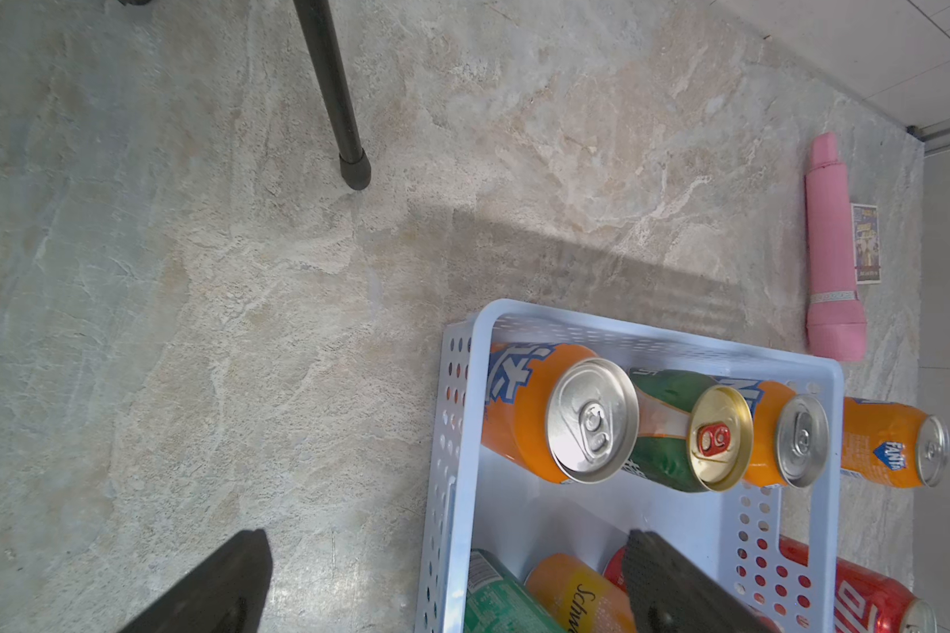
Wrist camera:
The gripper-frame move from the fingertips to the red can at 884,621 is 0.334 metres right, 0.232 metres down and 0.105 metres forward.
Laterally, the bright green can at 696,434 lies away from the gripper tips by 0.130 metres right.
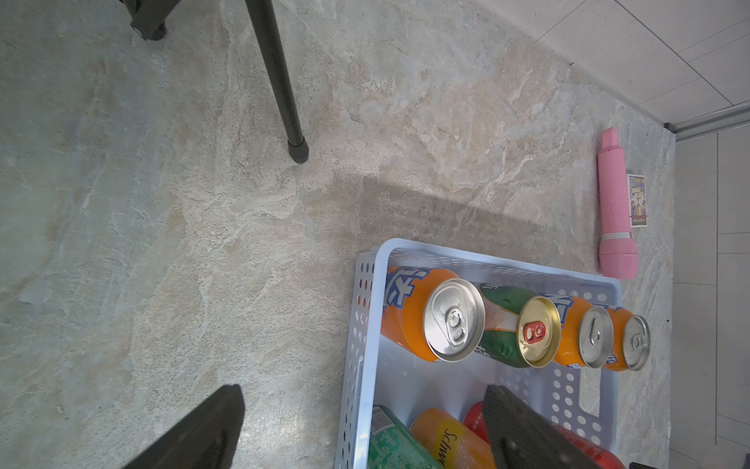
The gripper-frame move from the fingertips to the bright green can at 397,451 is 0.026 metres right, 0.139 metres down and 0.053 metres forward.
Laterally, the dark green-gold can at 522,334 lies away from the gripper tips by 0.125 metres right.
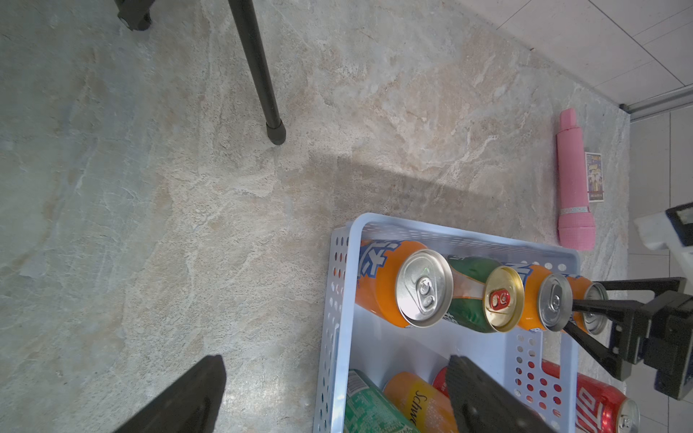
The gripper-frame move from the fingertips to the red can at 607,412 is 0.333 metres right, 0.234 metres down and 0.106 metres forward.
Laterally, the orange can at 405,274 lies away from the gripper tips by 0.049 metres right.
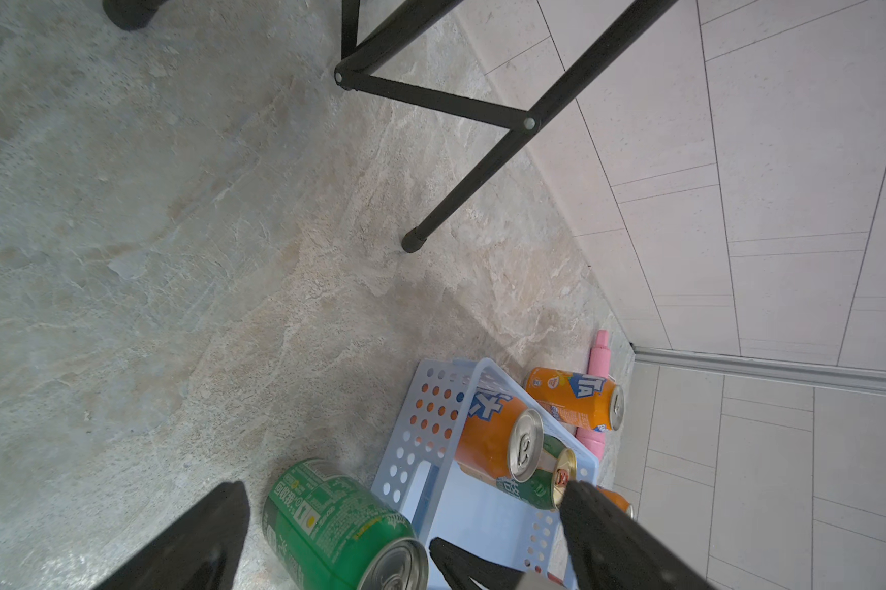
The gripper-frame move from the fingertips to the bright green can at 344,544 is 0.033 metres left, 0.103 metres down and 0.046 metres forward.
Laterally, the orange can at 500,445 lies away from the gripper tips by 0.071 metres right.
